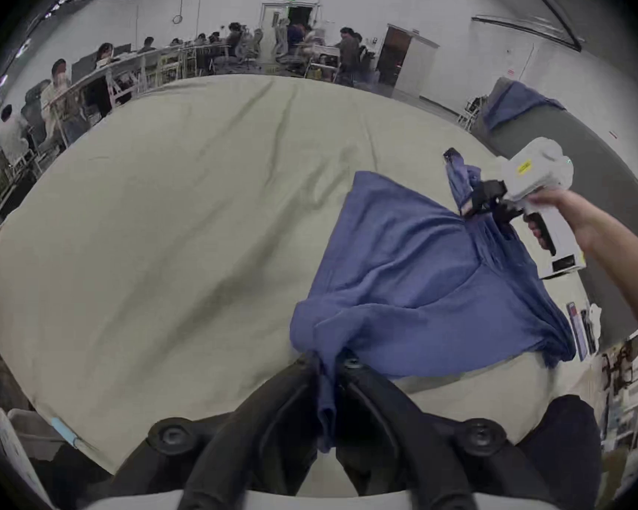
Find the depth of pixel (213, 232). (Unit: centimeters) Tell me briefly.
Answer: Seen from the camera, pixel (213, 232) lies at a depth of 22.3 centimeters.
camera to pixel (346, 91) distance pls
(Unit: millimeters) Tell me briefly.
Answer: From the lens, pixel (346, 91) is about 812 millimeters away.
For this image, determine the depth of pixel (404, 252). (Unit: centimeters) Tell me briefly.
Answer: The range from the camera to pixel (404, 252) is 21.5 centimeters.
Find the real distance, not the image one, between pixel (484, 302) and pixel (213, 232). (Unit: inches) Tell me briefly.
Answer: Between pixel (484, 302) and pixel (213, 232), the distance is 12.9 inches.
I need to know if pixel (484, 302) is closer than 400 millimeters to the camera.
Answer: yes
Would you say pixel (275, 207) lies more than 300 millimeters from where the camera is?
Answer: no
